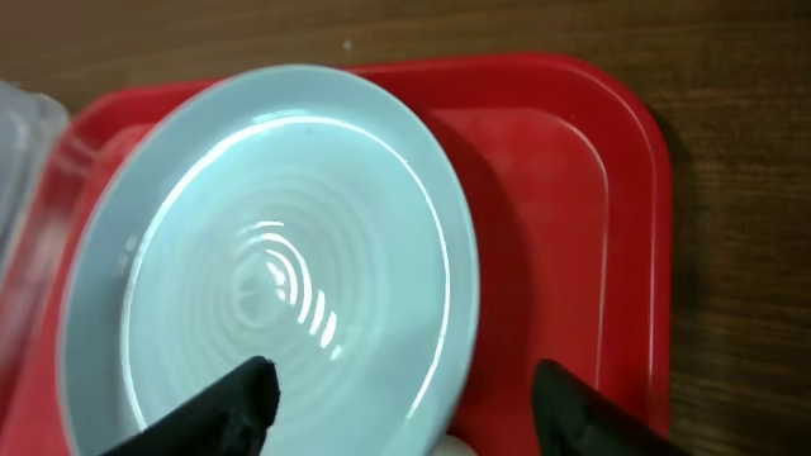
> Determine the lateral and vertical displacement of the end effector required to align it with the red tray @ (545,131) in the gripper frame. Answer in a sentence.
Move 5.2 cm right and 4.1 cm up.
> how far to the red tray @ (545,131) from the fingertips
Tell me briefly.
10.2 cm.
